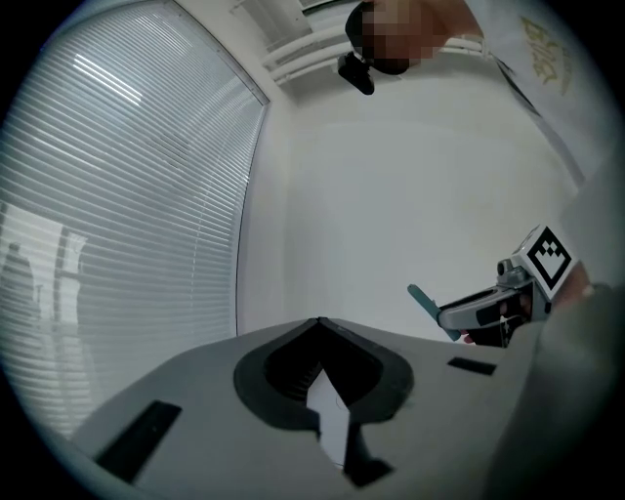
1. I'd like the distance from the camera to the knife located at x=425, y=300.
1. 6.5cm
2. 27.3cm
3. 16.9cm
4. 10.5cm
3.
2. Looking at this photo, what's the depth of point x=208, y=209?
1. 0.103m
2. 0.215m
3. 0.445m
3.
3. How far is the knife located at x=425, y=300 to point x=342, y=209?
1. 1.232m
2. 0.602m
2.
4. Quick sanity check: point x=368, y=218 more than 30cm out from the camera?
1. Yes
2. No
1.
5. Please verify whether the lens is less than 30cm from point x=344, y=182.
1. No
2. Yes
1.
